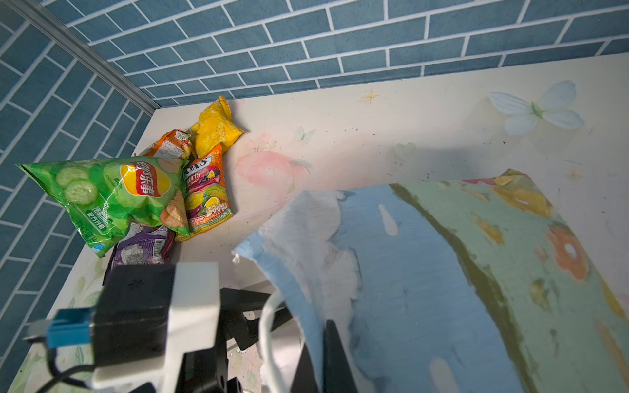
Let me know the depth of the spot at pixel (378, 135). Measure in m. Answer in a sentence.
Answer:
Along the camera's viewing axis, the spot at pixel (378, 135) is 0.396m out.
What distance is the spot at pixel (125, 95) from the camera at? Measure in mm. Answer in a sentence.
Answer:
Along the camera's viewing axis, the spot at pixel (125, 95) is 625mm out.
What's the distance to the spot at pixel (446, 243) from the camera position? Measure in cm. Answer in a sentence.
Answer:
In this image, the depth of the spot at pixel (446, 243) is roughly 12.5cm.
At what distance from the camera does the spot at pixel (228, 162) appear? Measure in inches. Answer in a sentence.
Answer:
In this image, the depth of the spot at pixel (228, 162) is roughly 19.1in.
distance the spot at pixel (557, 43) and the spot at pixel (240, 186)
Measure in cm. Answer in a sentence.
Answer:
The Euclidean distance from the spot at pixel (557, 43) to the spot at pixel (240, 186) measures 57.3cm.
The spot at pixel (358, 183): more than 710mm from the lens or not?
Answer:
No.
